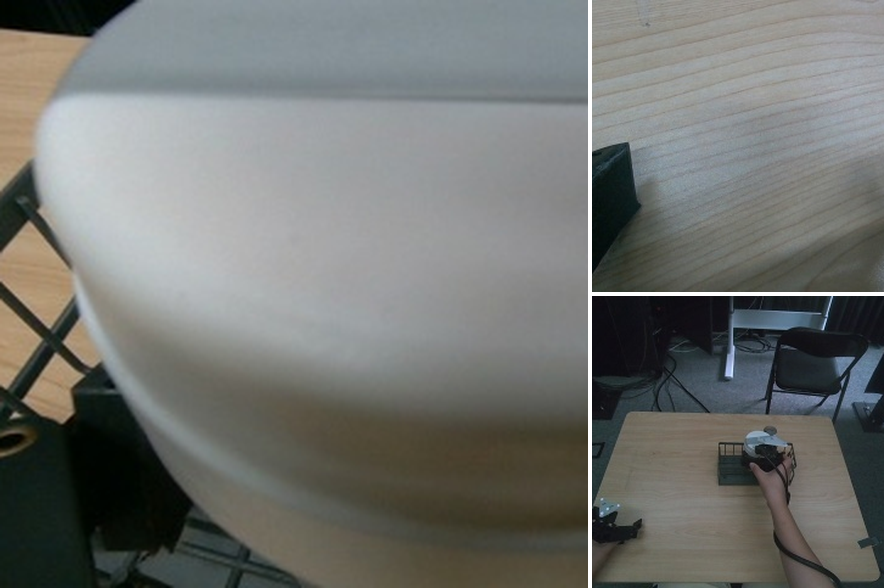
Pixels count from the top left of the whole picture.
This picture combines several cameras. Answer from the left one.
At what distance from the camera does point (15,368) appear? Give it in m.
Roughly 0.246 m from the viewpoint.
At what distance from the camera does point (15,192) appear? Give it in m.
Roughly 0.143 m from the viewpoint.
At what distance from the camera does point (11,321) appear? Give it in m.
Roughly 0.262 m from the viewpoint.
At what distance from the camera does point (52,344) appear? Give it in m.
Roughly 0.163 m from the viewpoint.
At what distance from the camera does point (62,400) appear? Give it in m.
Roughly 0.234 m from the viewpoint.
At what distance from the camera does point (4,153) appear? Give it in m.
Roughly 0.346 m from the viewpoint.
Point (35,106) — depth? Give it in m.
Around 0.375 m.
